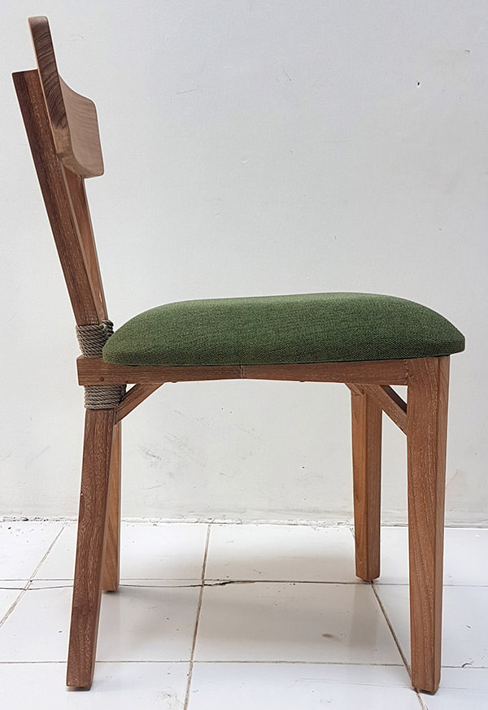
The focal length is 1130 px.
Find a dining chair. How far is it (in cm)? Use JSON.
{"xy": [237, 354], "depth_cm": 130.9}
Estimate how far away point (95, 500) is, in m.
1.40
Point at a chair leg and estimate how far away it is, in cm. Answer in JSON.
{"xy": [426, 513], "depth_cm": 135.4}
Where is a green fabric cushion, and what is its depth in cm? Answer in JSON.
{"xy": [284, 332], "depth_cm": 131.0}
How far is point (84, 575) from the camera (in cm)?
139.7
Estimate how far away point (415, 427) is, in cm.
135.6
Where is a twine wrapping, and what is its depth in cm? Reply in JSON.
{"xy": [94, 350], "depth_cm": 140.5}
